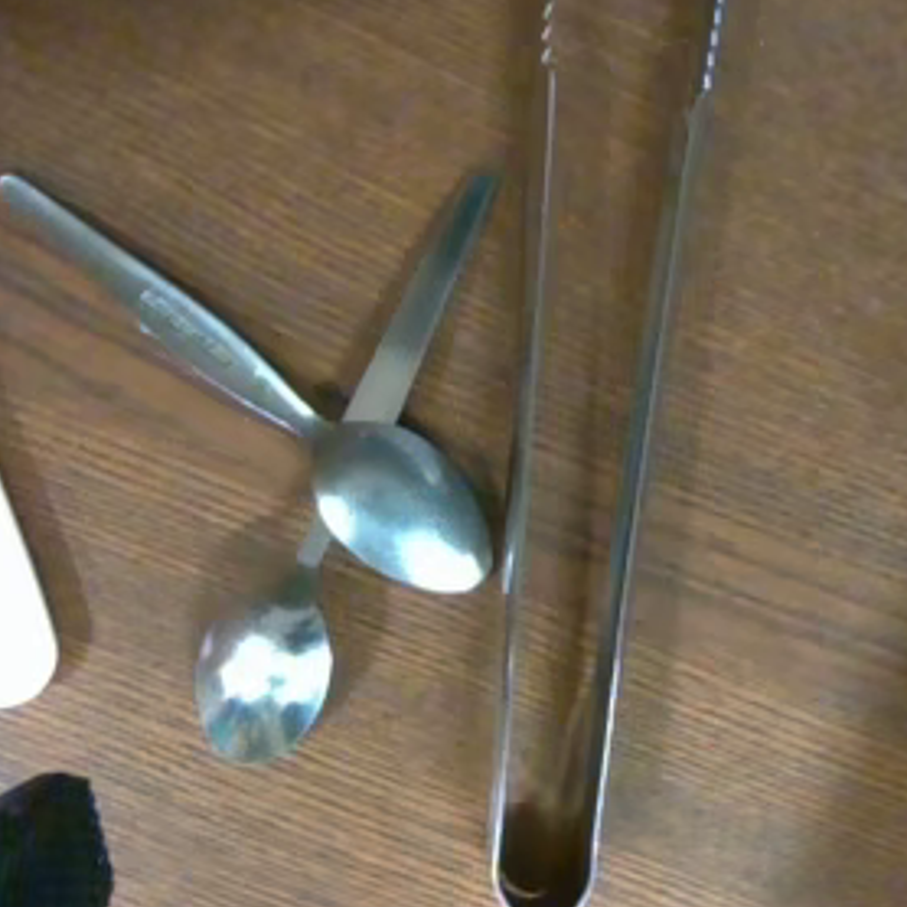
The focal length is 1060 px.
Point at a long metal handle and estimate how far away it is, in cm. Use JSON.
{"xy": [177, 321], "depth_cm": 22.8}
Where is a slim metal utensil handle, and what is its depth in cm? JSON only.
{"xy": [539, 902], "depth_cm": 23.2}
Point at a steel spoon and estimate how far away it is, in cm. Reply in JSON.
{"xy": [402, 517], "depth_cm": 22.6}
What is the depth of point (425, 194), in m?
0.237
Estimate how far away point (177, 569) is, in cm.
22.6
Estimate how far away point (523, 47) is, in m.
0.242
